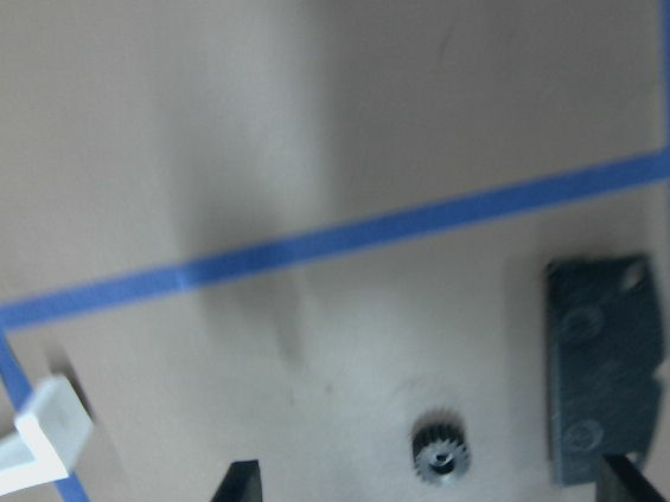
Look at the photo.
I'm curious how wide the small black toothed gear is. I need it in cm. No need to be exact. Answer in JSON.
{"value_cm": 2}

